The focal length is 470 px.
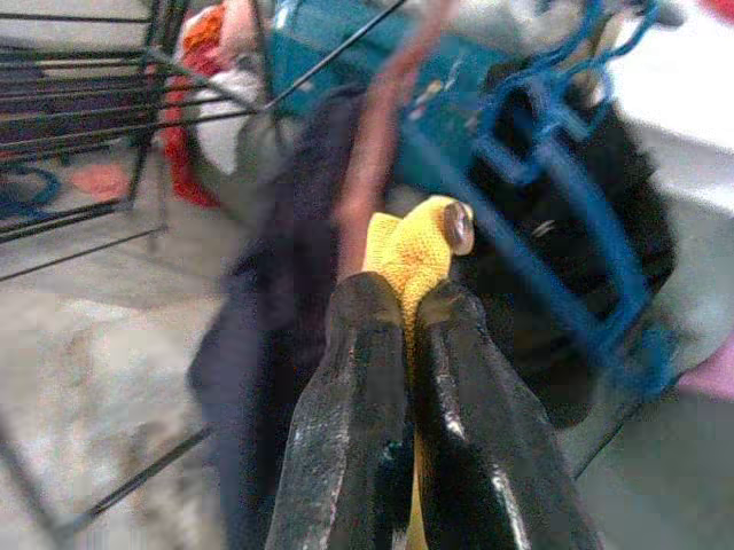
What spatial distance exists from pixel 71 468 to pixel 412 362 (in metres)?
0.92

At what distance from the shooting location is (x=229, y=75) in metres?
1.04

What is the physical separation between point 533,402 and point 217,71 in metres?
1.22

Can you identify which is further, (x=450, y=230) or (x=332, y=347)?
(x=450, y=230)

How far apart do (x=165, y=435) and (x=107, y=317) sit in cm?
33.3

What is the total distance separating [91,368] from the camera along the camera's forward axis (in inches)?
36.34

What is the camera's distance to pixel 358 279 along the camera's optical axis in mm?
90

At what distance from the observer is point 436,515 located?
65mm

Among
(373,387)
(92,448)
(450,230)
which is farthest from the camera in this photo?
(92,448)

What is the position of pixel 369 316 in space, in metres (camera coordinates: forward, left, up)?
(0.076, 0.000, -0.007)

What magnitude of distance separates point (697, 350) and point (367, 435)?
711 mm

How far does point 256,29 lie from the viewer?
29.75 inches

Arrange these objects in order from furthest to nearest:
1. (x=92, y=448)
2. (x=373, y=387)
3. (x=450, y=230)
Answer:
(x=92, y=448), (x=450, y=230), (x=373, y=387)

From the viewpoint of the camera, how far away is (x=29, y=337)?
3.094 feet

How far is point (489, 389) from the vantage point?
63 mm

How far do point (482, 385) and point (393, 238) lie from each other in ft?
0.15

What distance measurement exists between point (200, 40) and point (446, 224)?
1.19m

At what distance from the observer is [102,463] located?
79.5 cm

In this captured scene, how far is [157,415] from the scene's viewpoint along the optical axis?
88.2 centimetres

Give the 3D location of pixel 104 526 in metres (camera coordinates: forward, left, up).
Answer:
(0.726, 0.416, -0.393)

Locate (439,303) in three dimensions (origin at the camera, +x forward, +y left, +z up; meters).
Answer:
(0.083, -0.012, -0.005)

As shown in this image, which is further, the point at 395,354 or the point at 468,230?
the point at 468,230

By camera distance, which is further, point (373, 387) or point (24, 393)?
point (24, 393)
